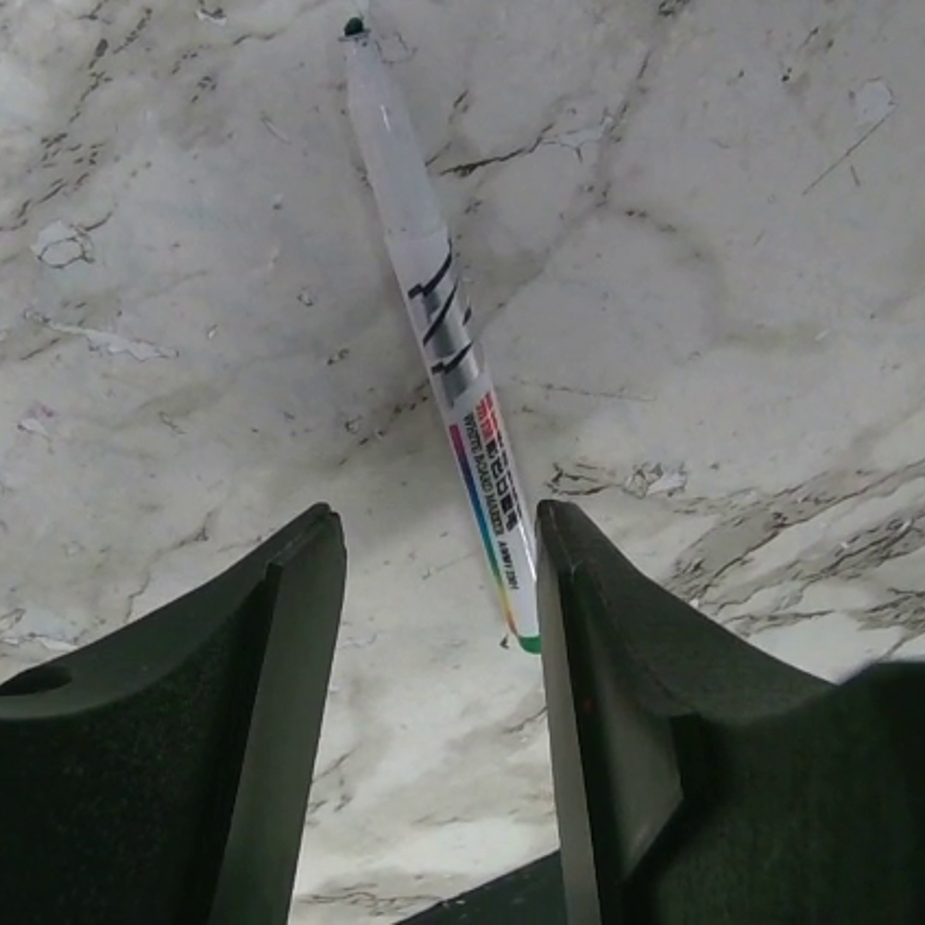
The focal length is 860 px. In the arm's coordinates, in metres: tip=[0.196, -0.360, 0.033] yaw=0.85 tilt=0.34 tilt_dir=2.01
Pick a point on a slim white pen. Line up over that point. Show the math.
Slim white pen: at (415, 227)
Going straight down, the gripper lands at: (427, 461)
Offset right in the picture: about 0.000 m
Offset up in the picture: about 0.049 m
Picture right, in the arm's axes = (cos(yaw), sin(yaw)) = (cos(0.85), sin(0.85)) = (0.660, 0.751)
Picture up, in the arm's axes = (-sin(yaw), cos(yaw)) = (-0.751, 0.660)
Move = offset right * picture right + offset up * picture up = 0.000 * (0.660, 0.751) + 0.049 * (-0.751, 0.660) = (-0.037, 0.032) m
Target = tip + move = (0.196, -0.360) + (-0.037, 0.032) = (0.159, -0.328) m
Length of the move = sqrt((-0.037)^2 + 0.032^2) = 0.049 m
Lined up before the move (within 0.02 m)? 0.049 >= 0.02, so no
